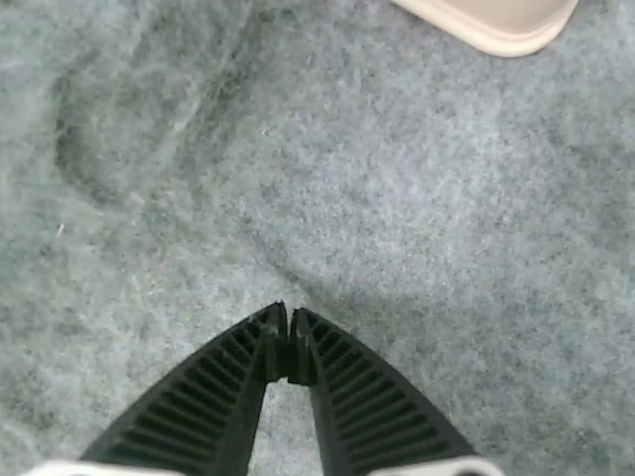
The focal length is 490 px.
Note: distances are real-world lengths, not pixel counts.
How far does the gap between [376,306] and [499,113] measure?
6.7 centimetres

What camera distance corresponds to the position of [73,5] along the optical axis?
5.78 inches

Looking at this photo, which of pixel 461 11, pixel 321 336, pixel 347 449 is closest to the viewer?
pixel 347 449

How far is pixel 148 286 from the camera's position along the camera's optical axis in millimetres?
140

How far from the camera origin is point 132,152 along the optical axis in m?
0.143

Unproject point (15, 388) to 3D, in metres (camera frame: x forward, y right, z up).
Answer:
(0.137, -0.085, -0.042)

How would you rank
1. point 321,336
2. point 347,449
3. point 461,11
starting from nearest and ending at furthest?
point 347,449 → point 321,336 → point 461,11

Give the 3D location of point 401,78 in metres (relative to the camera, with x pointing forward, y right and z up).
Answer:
(0.146, 0.025, 0.047)

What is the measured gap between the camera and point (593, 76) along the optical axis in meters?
0.146

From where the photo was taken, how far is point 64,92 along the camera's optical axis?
0.144 metres

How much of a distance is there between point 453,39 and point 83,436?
0.512 ft

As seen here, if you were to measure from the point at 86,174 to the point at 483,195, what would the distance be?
116mm

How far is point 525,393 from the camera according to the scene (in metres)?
0.140

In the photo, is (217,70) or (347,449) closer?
(347,449)

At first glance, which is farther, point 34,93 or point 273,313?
point 34,93

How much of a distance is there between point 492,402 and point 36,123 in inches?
6.07

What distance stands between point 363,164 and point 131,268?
74 millimetres

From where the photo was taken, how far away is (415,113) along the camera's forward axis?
14.5 centimetres

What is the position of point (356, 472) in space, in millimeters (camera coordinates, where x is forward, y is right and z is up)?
(79, 6, -37)

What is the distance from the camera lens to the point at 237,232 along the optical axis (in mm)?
142

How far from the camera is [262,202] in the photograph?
14.3 cm

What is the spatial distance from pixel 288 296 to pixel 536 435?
79 millimetres

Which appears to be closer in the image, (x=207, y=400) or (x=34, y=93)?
(x=207, y=400)
